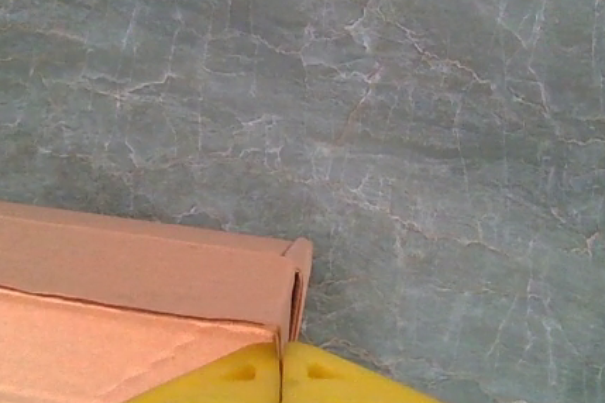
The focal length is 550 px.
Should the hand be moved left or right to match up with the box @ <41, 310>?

left

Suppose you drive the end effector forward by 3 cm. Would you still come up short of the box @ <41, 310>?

no

